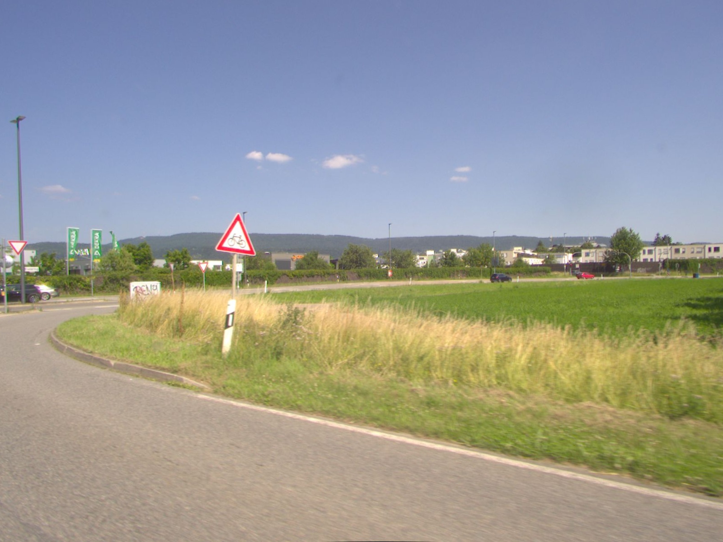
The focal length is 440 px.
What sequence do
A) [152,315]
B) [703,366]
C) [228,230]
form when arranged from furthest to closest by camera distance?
1. [152,315]
2. [228,230]
3. [703,366]

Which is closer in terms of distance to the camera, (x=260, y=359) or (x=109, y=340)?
(x=260, y=359)

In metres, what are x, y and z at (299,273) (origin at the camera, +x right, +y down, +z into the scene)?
(-9.59, 0.38, 70.09)

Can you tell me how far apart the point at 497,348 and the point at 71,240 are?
257ft

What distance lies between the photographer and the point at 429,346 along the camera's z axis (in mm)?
7599

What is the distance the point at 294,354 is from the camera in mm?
8202

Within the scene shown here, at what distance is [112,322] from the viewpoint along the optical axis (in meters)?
15.0

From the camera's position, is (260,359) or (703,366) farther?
(260,359)

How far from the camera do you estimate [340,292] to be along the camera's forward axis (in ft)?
154

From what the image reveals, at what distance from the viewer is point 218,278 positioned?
60.8 metres

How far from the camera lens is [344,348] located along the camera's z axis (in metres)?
8.07

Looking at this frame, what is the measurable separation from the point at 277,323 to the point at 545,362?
6047 mm

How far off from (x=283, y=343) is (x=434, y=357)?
108 inches

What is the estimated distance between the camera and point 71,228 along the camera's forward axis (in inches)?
2762

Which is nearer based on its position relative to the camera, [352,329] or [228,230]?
[228,230]

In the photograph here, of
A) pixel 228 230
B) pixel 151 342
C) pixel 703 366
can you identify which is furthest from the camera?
pixel 151 342

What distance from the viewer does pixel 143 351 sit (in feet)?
28.8

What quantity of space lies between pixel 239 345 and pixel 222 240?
1930 millimetres

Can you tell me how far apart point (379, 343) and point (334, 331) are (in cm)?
142

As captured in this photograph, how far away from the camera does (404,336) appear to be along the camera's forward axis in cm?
794

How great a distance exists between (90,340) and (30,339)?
12.1 ft

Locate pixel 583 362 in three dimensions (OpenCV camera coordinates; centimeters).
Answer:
(333, 131, 649)

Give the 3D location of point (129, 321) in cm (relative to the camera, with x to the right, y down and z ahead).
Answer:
(-735, 155, 1441)
